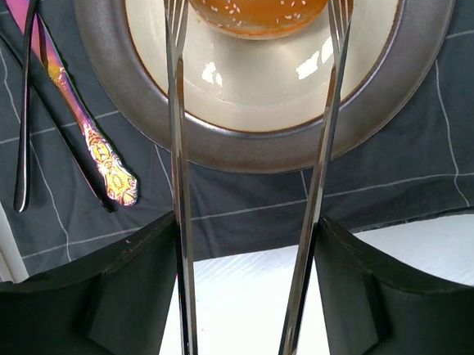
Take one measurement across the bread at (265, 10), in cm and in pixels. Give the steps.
True span: about 6.6 cm
Opposite edges: (196, 10), (322, 10)
Apparent span = 322 - 196 = 126 px
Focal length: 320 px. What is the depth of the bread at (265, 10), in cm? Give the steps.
Distance = focal length * true span / apparent span = 320 * 6.6 / 126 = 16.8 cm
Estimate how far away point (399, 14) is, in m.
0.18
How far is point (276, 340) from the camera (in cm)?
25.4
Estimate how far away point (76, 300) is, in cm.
6.5
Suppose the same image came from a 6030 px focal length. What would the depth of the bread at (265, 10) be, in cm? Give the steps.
Distance = focal length * true span / apparent span = 6030 * 6.6 / 126 = 315.9 cm
